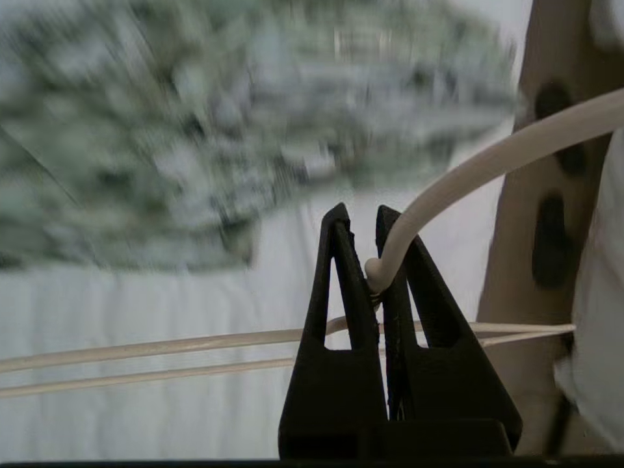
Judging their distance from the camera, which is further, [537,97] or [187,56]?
[537,97]

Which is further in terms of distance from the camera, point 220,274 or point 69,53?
point 220,274

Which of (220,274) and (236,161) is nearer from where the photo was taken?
(236,161)

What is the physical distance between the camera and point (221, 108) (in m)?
0.381

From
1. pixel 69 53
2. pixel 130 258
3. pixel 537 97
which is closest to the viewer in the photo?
pixel 69 53

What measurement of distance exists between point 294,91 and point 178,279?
221 mm

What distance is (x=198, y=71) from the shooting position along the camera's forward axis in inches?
14.62

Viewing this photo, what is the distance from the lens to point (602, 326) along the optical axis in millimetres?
816

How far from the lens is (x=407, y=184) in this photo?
1.470 feet

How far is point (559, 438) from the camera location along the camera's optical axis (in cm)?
126.6

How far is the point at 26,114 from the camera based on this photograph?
1.168 ft

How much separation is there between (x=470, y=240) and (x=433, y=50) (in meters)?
0.218

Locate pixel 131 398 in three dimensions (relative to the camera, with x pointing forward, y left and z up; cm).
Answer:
(44.6, 18.7, -17.2)

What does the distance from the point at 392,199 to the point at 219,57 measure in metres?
0.221

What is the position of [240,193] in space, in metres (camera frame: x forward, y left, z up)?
(0.390, 0.065, 0.037)

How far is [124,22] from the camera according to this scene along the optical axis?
0.363 metres

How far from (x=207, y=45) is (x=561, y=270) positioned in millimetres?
1147

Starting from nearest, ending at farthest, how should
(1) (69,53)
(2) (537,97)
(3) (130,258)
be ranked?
1. (1) (69,53)
2. (3) (130,258)
3. (2) (537,97)

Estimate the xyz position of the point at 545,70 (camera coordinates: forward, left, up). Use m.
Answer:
(1.068, -0.613, 0.431)

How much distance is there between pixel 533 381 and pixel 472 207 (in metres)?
1.026

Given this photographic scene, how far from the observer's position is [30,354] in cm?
42.4

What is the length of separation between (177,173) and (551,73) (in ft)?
3.560

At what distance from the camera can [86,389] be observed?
437 mm
